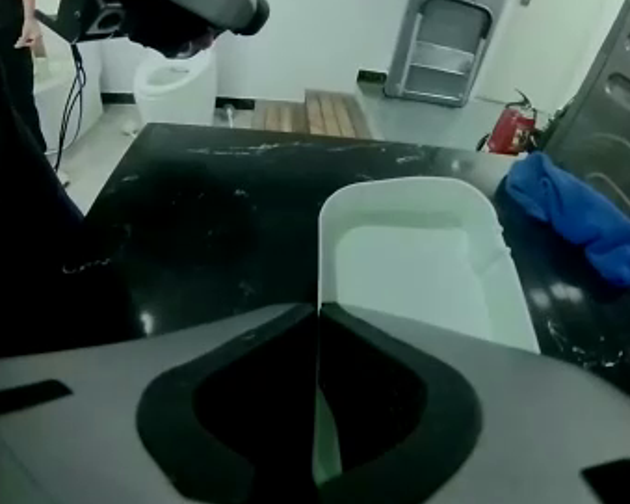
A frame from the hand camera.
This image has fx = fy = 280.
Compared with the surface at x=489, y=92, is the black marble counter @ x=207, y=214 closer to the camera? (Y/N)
Y

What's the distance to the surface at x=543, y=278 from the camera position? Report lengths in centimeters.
18.6

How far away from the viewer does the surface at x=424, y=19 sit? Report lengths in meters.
1.191

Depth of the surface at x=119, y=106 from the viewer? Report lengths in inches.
62.7

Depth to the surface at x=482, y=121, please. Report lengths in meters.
1.693

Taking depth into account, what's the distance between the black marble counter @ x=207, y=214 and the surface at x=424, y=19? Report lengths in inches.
70.6

